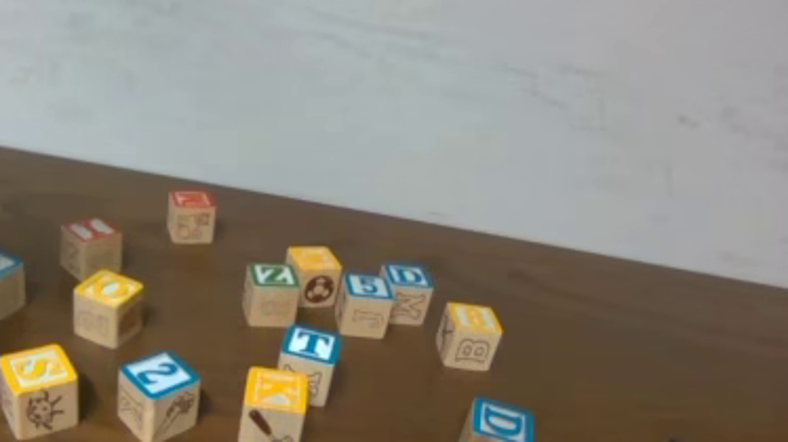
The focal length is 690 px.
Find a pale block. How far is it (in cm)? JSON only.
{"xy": [36, 373], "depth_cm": 31.8}
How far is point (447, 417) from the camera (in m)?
0.391
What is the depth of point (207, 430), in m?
0.350
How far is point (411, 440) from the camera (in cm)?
37.0
